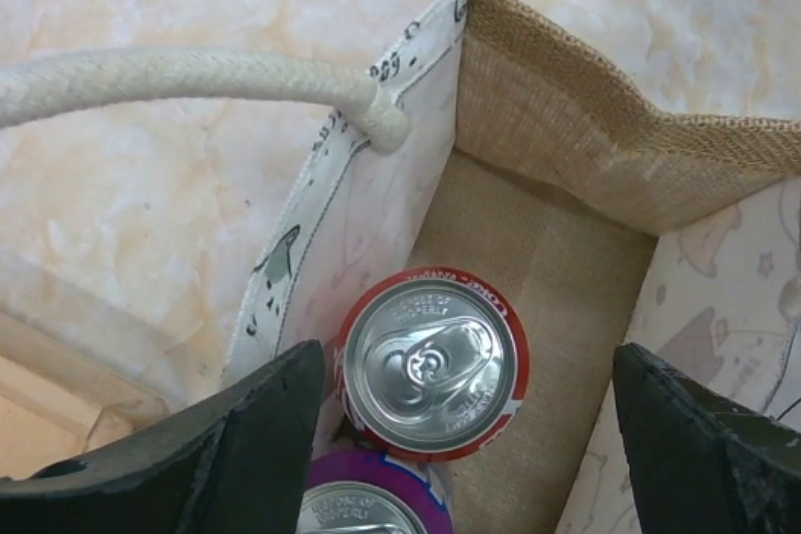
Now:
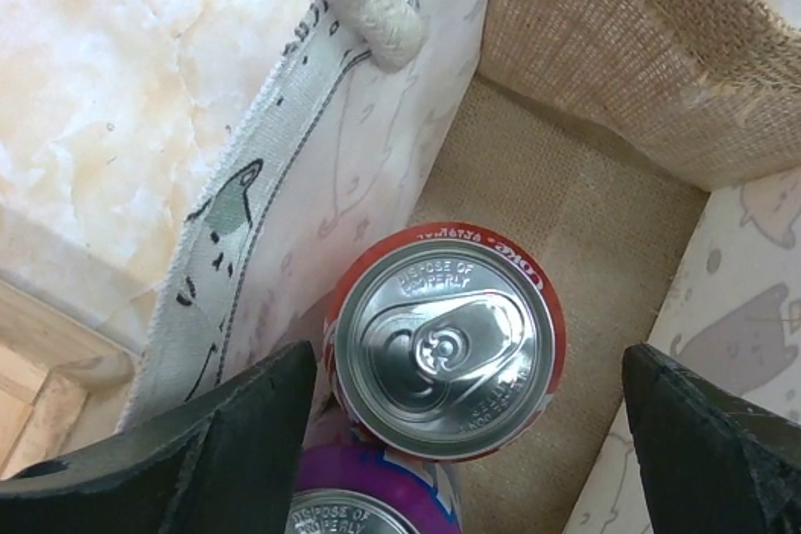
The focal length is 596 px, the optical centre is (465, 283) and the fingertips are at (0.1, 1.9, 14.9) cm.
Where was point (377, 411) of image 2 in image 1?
[378, 417]
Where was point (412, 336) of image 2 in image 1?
[404, 356]
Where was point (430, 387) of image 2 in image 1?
[420, 395]
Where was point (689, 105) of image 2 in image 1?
[612, 167]
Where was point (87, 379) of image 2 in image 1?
[133, 416]
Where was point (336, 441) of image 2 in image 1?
[347, 451]
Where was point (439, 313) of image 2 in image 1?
[424, 336]
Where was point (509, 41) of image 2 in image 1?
[477, 123]
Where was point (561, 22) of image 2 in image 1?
[513, 107]
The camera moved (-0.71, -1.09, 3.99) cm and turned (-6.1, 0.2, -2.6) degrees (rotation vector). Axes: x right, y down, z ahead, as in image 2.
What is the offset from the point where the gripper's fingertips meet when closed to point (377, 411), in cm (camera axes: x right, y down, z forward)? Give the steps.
Match in image 1: (378, 417)
Lens distortion: small
Without the rotation = (378, 417) rotated by (6.1, -0.2, 2.6) degrees = (373, 348)
Disparity in y = 348 - 411 = -63 px
Pixels from centre = 348 - 283 = 65 px
Depth = (focal length * move down - pixels from centre * move ahead) / disparity = (596 * (-1.09) - 65 * 3.99) / (-63) = (-649.64 - 259.35) / (-63) = -908.99 / (-63) = 14.4 cm
Right of the camera = (x - centre x) * depth / focal length = (377 - 465) * 14.4 / 596 = -2.1 cm
Down from the camera = (y - centre y) * depth / focal length = (411 - 283) * 14.4 / 596 = 3.1 cm
From the fingertips = (right, down, depth) - fingertips = (-2.1, 3.1, 14.4) - (0.1, 1.9, 14.9) = (-2.2, 1.2, -0.5) cm
Between the fingers? maybe
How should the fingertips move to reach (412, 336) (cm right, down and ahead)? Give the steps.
Match in image 1: (404, 356)
Lens distortion: small
Without the rotation = (404, 356) rotated by (6.1, -0.2, 2.6) degrees = (401, 289)
Disparity in y = 289 - 336 = -47 px
Pixels from centre = 289 - 283 = 6 px
Depth = (focal length * move down - pixels from centre * move ahead) / disparity = (596 * (-1.09) - 6 * 3.99) / (-47) = (-649.64 - 23.94) / (-47) = -673.58 / (-47) = 14.3 cm
Right of the camera = (x - centre x) * depth / focal length = (412 - 465) * 14.3 / 596 = -1.3 cm
Down from the camera = (y - centre y) * depth / focal length = (336 - 283) * 14.3 / 596 = 1.3 cm
From the fingertips = (right, down, depth) - fingertips = (-1.3, 1.3, 14.3) - (0.1, 1.9, 14.9) = (-1.4, -0.6, -0.6) cm
Between the fingers? yes
